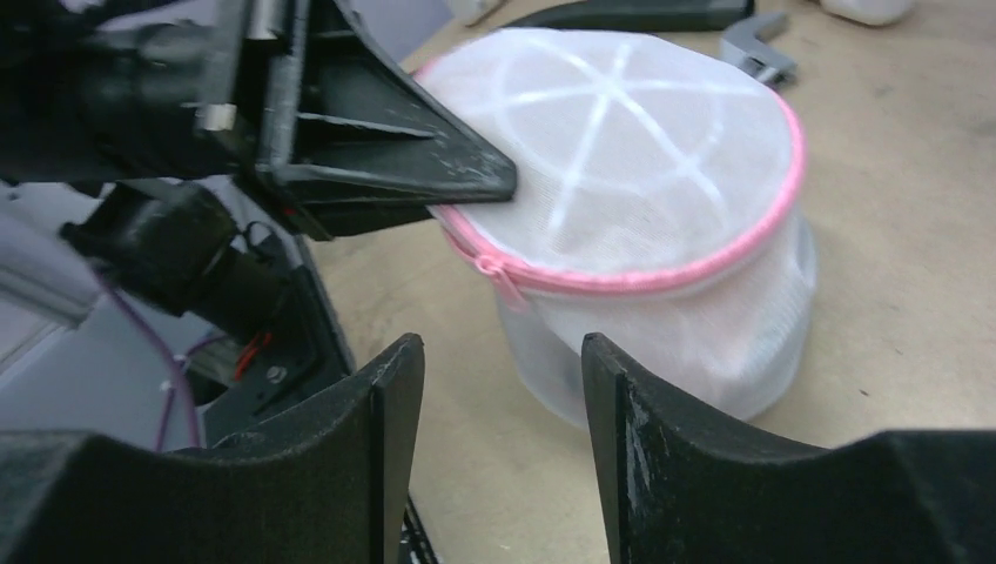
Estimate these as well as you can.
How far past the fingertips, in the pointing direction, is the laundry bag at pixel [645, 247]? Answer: Approximately 3.8 centimeters
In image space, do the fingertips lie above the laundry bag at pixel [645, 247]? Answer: No
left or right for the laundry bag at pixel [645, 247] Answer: Right
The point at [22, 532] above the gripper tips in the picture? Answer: No
